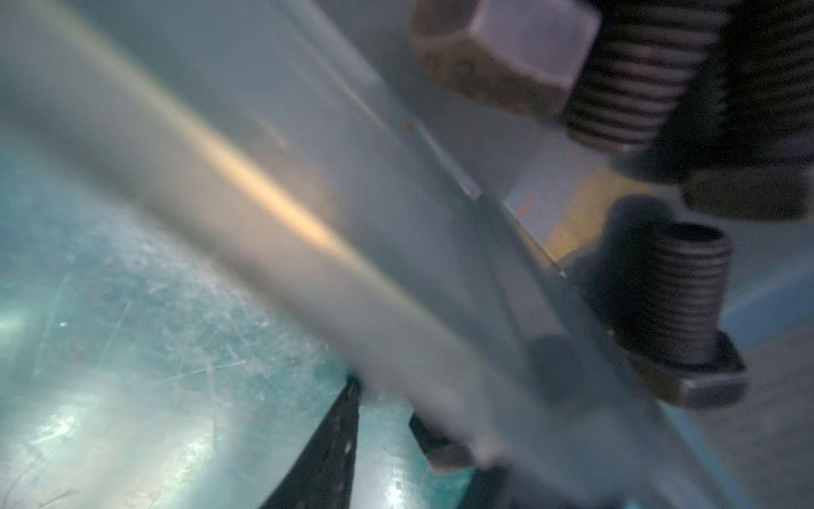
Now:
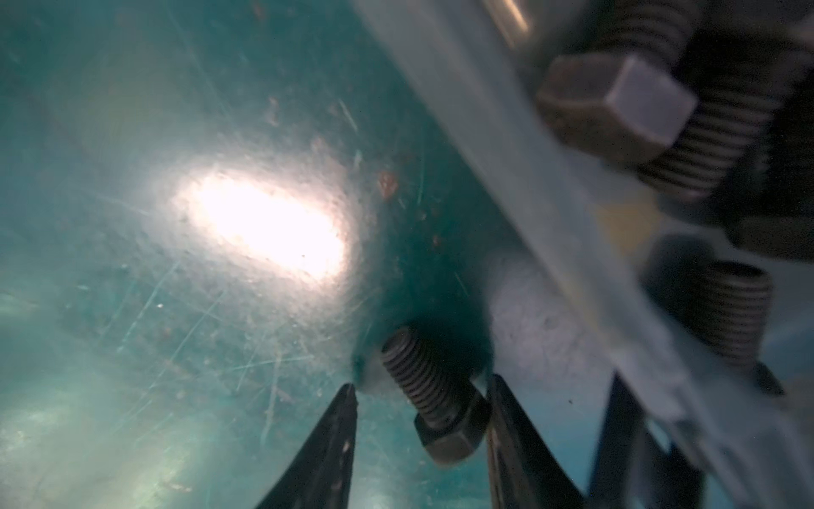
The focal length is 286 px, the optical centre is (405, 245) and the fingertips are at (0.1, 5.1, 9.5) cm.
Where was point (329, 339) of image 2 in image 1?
[257, 343]
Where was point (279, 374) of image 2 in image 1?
[214, 381]
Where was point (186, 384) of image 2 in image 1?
[120, 398]
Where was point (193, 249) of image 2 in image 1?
[80, 260]
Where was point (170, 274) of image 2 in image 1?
[63, 289]
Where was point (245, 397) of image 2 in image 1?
[185, 406]
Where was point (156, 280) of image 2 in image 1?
[50, 297]
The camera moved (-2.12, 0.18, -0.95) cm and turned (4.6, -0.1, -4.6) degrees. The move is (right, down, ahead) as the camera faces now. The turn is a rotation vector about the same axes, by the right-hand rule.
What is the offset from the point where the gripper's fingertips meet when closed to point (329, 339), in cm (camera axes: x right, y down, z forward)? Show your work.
In image 1: (257, 343)
Lens distortion: small
Corrected for the turn = (257, 343) rotated by (-4.6, 0.1, 4.6) degrees = (245, 357)
Disparity in x = 245 - 329 = -84 px
Pixels from centre = 245 - 405 = -160 px
Depth = (focal length × move right - pixels from centre × move ahead) / disparity = (286 × (-2.12) - (-160) × (-0.95)) / (-84) = (-606.32 - 152) / (-84) = -758.32 / (-84) = 9.0 cm
Right of the camera ≈ -2.4 cm
Down from the camera ≈ 2.8 cm
Offset = (right, down, depth) - fingertips = (-2.4, 2.8, 9.0) - (0.1, 5.1, 9.5) = (-2.5, -2.3, -0.5) cm
Between the fingers? no
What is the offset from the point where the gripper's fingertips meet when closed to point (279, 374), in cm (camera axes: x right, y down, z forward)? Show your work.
In image 1: (214, 381)
Lens distortion: small
Corrected for the turn = (214, 381) rotated by (-4.6, 0.1, 4.6) degrees = (195, 393)
Disparity in x = 195 - 279 = -84 px
Pixels from centre = 195 - 405 = -210 px
Depth = (focal length × move right - pixels from centre × move ahead) / disparity = (286 × (-2.12) - (-210) × (-0.95)) / (-84) = (-606.32 - 199.5) / (-84) = -805.82 / (-84) = 9.6 cm
Right of the camera ≈ -4.3 cm
Down from the camera ≈ 4.0 cm
Offset = (right, down, depth) - fingertips = (-4.3, 4.0, 9.6) - (0.1, 5.1, 9.5) = (-4.4, -1.1, 0.1) cm
Between the fingers? maybe
